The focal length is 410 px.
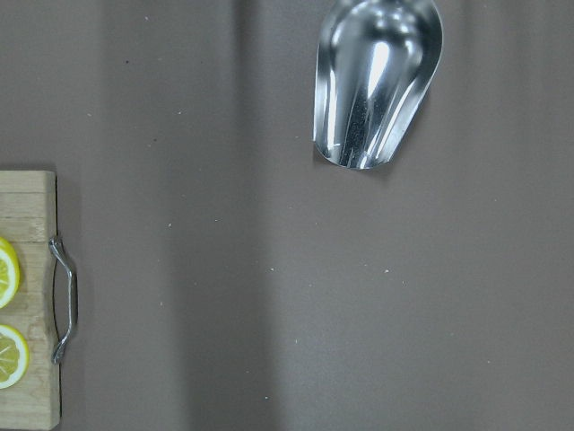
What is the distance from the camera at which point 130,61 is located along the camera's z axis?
38.2cm

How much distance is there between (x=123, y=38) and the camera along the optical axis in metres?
0.382

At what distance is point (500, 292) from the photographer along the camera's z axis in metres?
0.366

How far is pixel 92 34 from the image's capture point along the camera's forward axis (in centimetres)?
38.3

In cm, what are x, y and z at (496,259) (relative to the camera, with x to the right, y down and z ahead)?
(18.4, 4.0, 36.6)

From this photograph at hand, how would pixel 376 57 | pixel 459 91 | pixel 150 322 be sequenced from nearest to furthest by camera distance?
pixel 376 57 → pixel 459 91 → pixel 150 322

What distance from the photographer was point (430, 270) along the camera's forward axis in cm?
37.0

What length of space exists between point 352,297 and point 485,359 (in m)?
0.130

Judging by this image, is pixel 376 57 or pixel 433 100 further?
pixel 433 100

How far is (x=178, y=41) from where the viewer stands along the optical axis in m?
0.378

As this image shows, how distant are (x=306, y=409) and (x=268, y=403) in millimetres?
35

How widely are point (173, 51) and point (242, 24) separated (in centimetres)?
6.8

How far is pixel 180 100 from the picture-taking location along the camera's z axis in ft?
1.246

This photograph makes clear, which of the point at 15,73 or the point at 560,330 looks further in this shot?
the point at 15,73

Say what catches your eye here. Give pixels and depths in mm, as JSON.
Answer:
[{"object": "metal scoop", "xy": [377, 81], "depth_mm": 341}]

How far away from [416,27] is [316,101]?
99 mm

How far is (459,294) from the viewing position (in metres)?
0.369

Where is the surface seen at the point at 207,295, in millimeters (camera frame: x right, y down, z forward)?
(-74, 75, 383)
